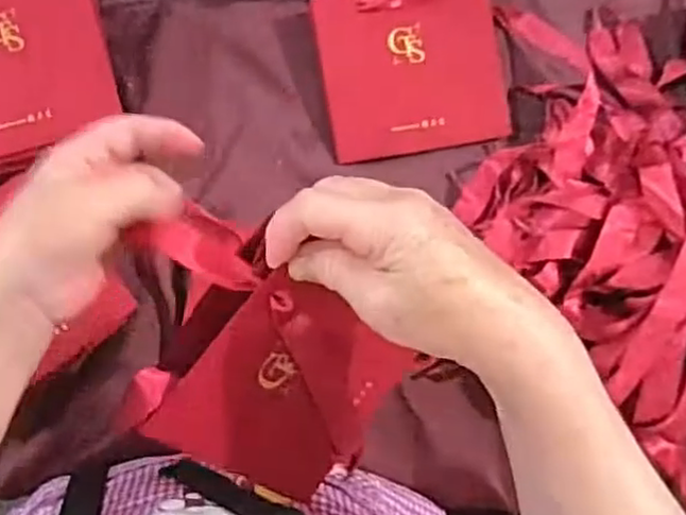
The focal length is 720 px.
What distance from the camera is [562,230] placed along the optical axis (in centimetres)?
56.8

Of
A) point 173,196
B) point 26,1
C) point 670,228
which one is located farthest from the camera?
point 670,228

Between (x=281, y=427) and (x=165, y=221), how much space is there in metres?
0.144

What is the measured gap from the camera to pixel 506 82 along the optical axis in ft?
2.091

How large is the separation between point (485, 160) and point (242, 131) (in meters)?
0.196

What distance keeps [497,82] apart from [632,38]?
0.394 ft

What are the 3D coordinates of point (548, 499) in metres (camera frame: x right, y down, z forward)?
(0.089, 0.112, 0.362)

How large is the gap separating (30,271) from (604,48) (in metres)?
0.528

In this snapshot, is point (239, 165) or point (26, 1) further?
point (239, 165)

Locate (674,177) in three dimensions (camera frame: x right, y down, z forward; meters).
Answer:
(0.213, -0.054, 0.554)

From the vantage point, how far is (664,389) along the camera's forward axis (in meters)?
0.561

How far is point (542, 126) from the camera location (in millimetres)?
636

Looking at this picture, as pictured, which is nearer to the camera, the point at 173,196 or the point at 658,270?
the point at 173,196

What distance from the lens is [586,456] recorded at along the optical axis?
0.347 metres

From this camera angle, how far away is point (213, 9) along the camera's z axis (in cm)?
60.3

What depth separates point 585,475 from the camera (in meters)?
0.348

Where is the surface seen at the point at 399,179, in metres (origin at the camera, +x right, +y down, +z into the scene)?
(0.039, -0.063, 0.608)

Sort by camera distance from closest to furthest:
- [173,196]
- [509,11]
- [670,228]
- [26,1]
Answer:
[173,196] → [26,1] → [670,228] → [509,11]

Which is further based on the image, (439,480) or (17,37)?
(439,480)

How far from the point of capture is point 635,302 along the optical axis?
568 mm

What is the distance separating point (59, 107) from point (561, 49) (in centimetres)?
40.0

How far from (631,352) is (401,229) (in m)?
0.293

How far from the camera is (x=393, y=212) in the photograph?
332 mm
